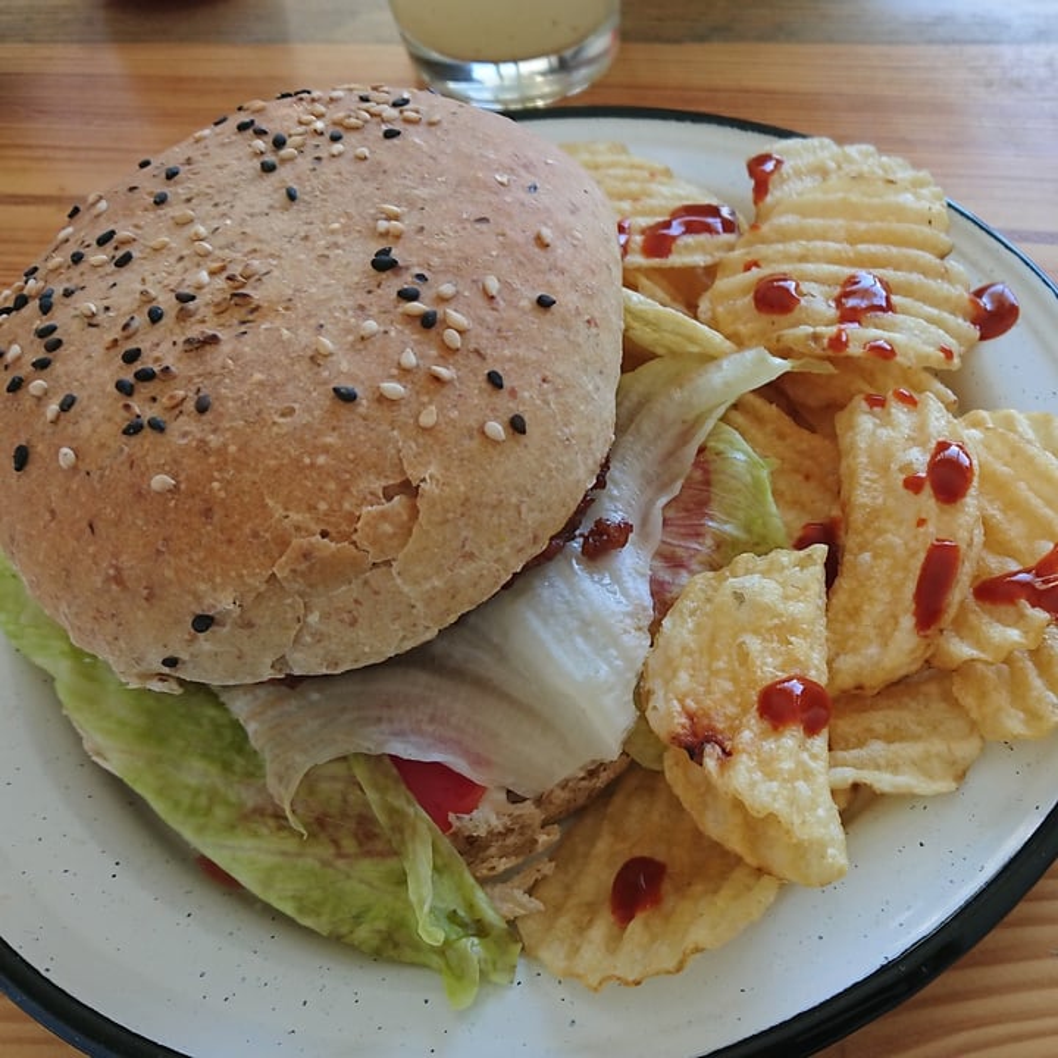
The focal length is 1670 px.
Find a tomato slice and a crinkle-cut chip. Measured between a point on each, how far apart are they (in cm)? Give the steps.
Tomato slice: at (440, 789), depth ≈ 31.6 cm
Crinkle-cut chip: at (729, 722), depth ≈ 29.9 cm
Gap in the image plane ≈ 5.5 cm
Depth gap = 31.6 - 29.9 = 1.7 cm
Total distance = √(gap in the image plane² + depth gap²) = √(5.5² + 1.7²) = 5.8 cm
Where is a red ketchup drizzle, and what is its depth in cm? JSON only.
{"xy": [688, 227], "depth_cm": 38.8}
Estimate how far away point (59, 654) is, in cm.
33.7
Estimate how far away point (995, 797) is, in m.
0.300
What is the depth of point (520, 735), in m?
0.308
